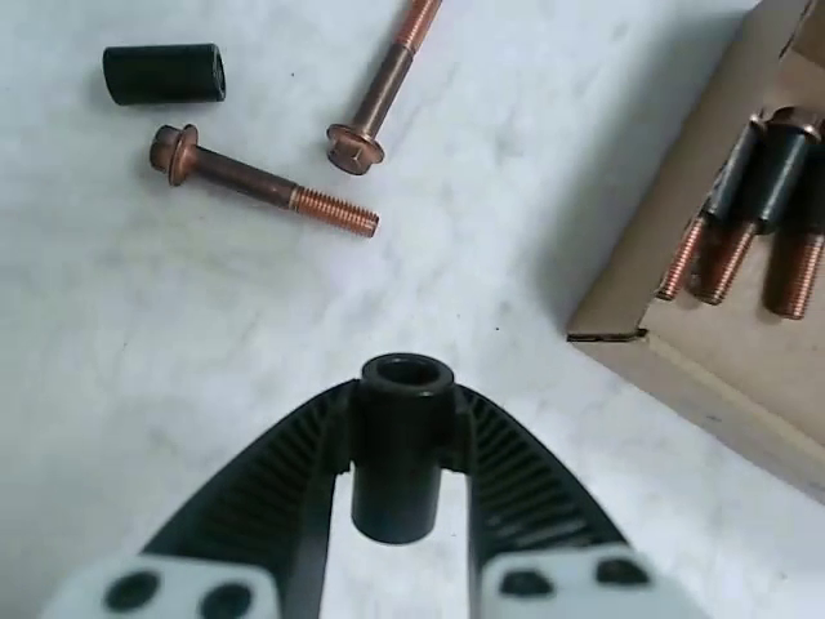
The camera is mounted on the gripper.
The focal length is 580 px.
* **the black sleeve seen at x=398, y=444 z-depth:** 12 centimetres
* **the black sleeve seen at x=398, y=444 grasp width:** 2 centimetres
